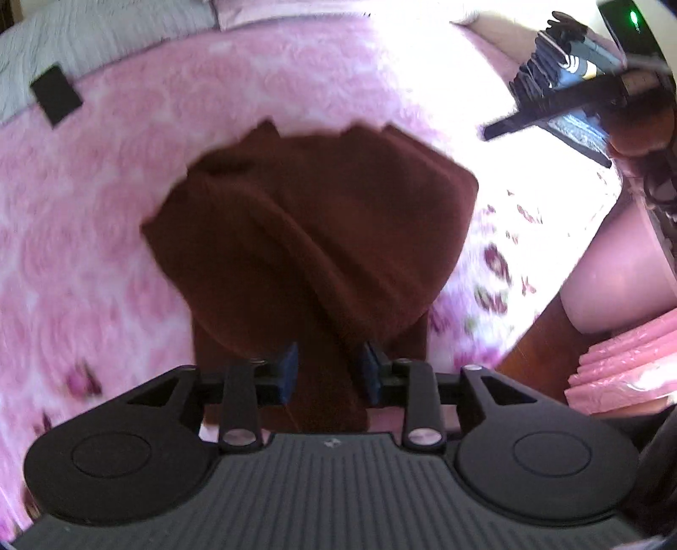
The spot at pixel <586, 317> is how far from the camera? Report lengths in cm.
The depth is 92.3 centimetres.
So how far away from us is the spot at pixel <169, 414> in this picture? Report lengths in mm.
The spot at pixel <169, 414> sits about 65 millimetres away.
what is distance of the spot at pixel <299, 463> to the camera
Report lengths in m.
The camera is 0.054 metres from the spot at pixel <299, 463>.
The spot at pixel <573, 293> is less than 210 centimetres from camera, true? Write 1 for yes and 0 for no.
1
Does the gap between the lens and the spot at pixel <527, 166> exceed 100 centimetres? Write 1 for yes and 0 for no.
0
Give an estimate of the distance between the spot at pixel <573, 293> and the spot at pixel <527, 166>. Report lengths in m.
~0.763 metres
